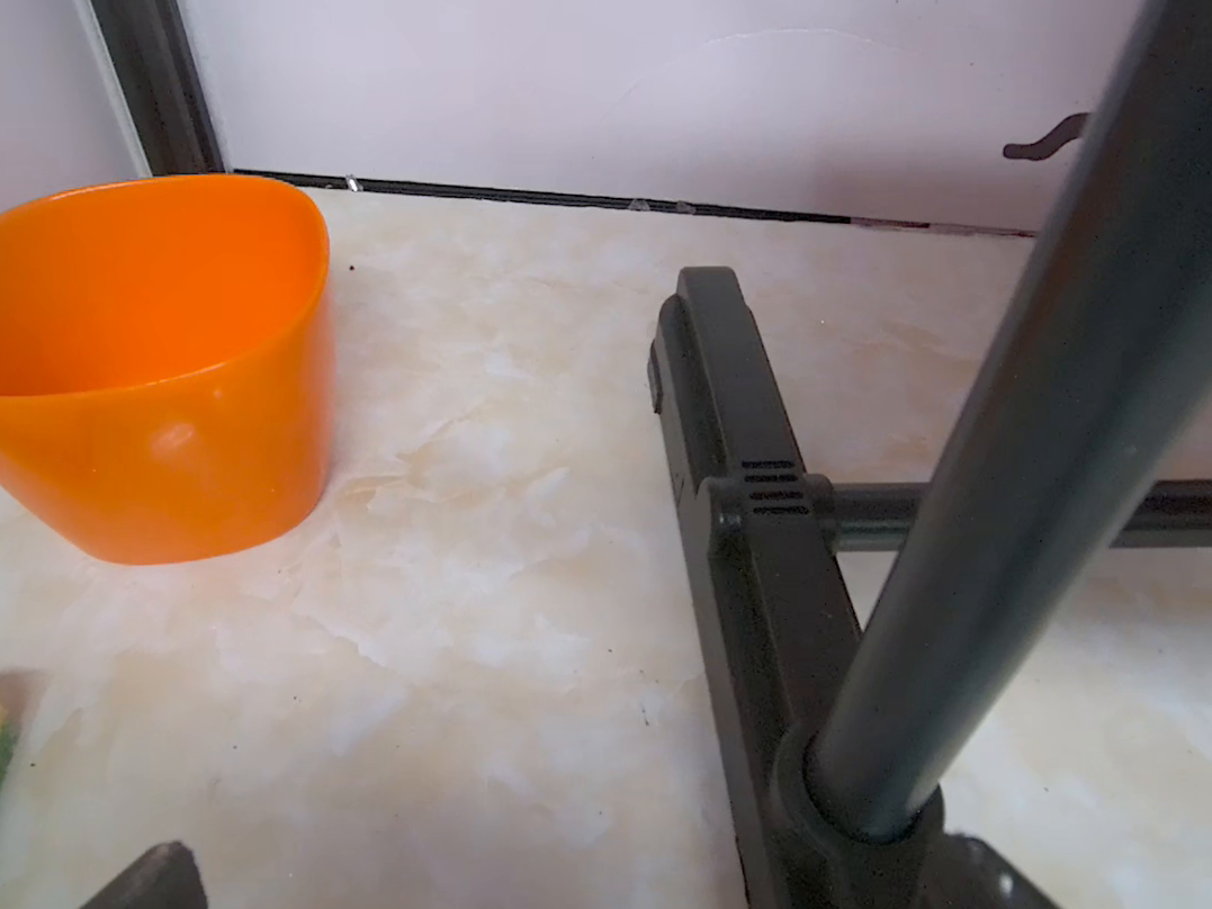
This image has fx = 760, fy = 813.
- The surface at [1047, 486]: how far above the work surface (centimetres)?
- About 12.4 centimetres
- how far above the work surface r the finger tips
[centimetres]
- About 8.4 centimetres
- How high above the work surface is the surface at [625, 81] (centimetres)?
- About 4.3 centimetres
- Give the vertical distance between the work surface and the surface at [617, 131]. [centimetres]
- About 1.8 centimetres
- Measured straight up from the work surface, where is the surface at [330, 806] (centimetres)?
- About 0.0 centimetres
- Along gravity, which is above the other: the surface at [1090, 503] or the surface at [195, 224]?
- The surface at [1090, 503]
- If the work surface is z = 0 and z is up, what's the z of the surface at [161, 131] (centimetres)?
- About 1.6 centimetres
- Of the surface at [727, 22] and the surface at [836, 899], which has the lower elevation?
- The surface at [836, 899]
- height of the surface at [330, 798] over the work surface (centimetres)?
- About 0.0 centimetres
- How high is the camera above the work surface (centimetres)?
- About 18.7 centimetres
